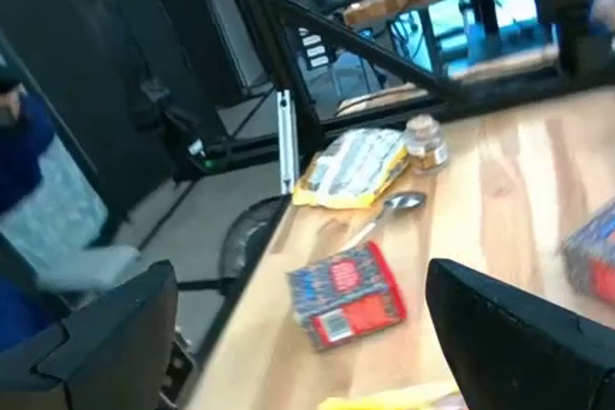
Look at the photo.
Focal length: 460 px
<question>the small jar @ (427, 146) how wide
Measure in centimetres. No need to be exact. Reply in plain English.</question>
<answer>The small jar @ (427, 146) measures 4 centimetres across.</answer>
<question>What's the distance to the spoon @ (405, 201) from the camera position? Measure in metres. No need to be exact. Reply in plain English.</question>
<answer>The spoon @ (405, 201) lies at roughly 0.49 metres from the camera.</answer>
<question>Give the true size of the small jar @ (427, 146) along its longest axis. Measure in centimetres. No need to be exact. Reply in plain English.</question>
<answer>End to end, the small jar @ (427, 146) spans about 6 centimetres.</answer>
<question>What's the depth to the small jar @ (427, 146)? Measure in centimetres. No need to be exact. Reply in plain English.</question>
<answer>The small jar @ (427, 146) appears at a camera distance of 51 centimetres.</answer>
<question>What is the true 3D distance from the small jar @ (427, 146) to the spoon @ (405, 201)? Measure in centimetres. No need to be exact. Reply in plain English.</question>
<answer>Measured in 3D, the distance from the small jar @ (427, 146) to the spoon @ (405, 201) is 7 centimetres.</answer>
